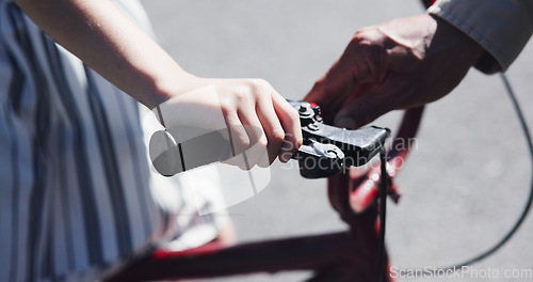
If you stretched a string from the brake lever at 333,144 straight to the point at 128,65, how long would it be? Roughly is fine. Reply in plain English.
=> It comes to 182 millimeters.
How much is the distance from the point at 83,234 to the point at 3,124? Roughly is fine. Reply in plain English.
=> Estimated: 189 millimeters.
Order the point at 83,234 and the point at 473,18 by distance to the camera: which is closest? Reply in plain English.
=> The point at 473,18 is nearer the lens.
How far does the camera sit from the brake lever at 333,144? Roughly is fine. Reply in plain English.
=> 720 millimeters from the camera.
